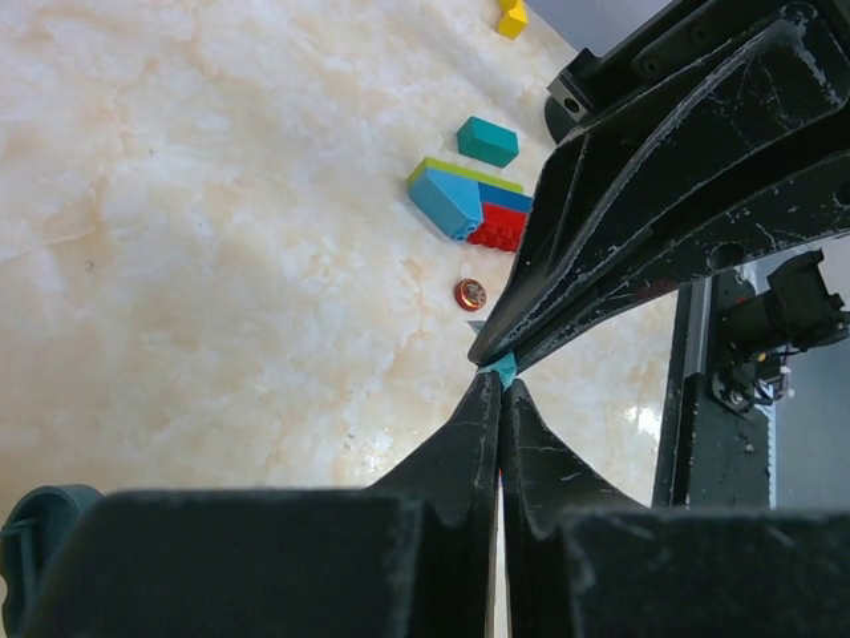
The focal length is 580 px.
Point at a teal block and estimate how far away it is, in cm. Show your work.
Pixel: (486, 140)
Edge pixels: (459, 132), (516, 152)
Apparent size = sqrt((516 - 459)^2 + (152 - 132)^2) = 60 px
Actual size ≈ 5.5 cm
Distance from the camera = focal length * actual size / apparent size = 580 * 5.5 / 60 = 53.2 cm
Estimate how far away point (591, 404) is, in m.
0.498
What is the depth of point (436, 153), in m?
0.501
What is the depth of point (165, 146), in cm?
36.1
